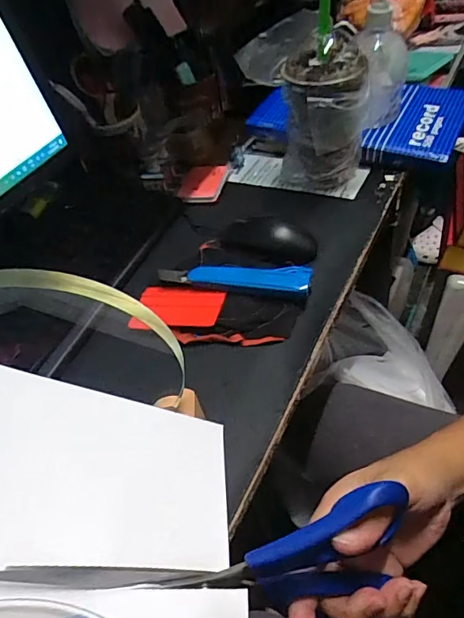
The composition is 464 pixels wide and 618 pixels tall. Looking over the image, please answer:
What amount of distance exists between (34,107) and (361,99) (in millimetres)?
390

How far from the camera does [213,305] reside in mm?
488

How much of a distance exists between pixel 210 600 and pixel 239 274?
1.051ft

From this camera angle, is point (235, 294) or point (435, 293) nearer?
point (235, 294)

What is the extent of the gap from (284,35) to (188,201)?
228 mm

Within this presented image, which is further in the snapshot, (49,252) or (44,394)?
(49,252)

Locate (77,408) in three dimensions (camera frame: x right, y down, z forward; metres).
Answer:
(-0.095, 0.062, 0.293)

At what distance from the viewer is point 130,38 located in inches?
26.57

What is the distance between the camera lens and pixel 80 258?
1.881 ft

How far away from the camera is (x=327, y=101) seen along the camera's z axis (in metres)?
0.527

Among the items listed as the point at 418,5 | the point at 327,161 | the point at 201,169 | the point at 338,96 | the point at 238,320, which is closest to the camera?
the point at 238,320

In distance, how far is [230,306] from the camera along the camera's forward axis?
0.489 metres

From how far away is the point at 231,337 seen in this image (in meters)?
0.468

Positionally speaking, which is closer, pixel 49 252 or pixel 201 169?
pixel 49 252

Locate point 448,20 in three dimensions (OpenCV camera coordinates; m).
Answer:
(0.447, -0.592, 0.977)

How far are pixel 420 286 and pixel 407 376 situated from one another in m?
0.613

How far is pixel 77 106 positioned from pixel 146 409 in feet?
1.515

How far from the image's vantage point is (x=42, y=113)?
1.970 ft

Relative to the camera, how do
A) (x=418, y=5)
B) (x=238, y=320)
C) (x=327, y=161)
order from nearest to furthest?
(x=238, y=320) < (x=327, y=161) < (x=418, y=5)

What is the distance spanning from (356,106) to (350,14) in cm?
51.1

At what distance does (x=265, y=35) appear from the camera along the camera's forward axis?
567 millimetres

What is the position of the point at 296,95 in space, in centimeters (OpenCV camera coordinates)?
(7.5, -24.6, 55.3)

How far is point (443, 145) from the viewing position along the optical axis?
61.5 centimetres
